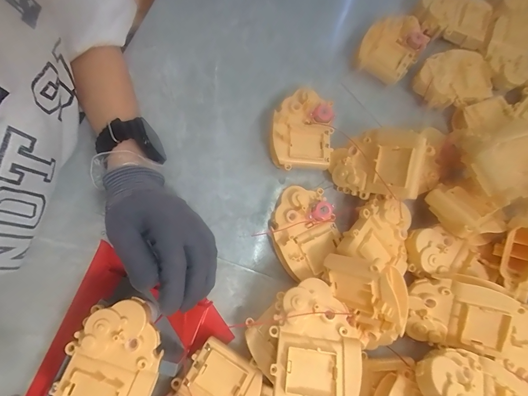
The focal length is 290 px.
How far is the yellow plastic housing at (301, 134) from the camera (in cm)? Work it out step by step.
Edges: (301, 88), (301, 167)
True size ≈ 9.3 cm
Size in the image = 167 − 88 = 79 px
Depth = focal length × true size / size in the image = 290 × 9.3 / 79 = 34.1 cm
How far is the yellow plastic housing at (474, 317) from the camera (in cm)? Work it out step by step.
Edges: (408, 304), (527, 329)
True size ≈ 12.0 cm
Size in the image = √((527 − 408)² + (329 − 304)²) = 122 px
Depth = focal length × true size / size in the image = 290 × 12.0 / 122 = 28.5 cm
